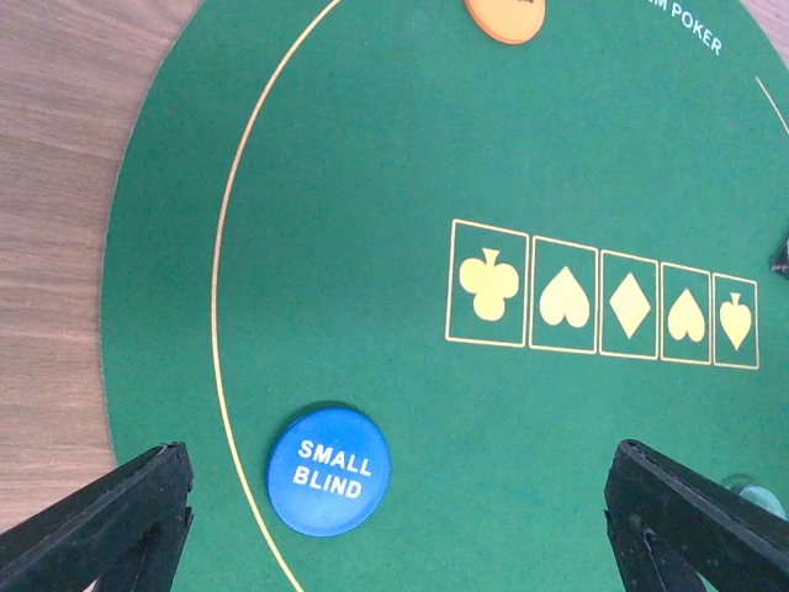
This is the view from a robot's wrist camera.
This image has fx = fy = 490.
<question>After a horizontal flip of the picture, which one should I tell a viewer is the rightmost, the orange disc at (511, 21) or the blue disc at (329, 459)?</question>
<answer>The blue disc.</answer>
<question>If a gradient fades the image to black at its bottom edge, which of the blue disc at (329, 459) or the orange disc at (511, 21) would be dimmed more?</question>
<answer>The blue disc.</answer>
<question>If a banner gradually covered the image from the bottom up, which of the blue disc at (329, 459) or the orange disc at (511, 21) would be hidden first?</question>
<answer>The blue disc.</answer>
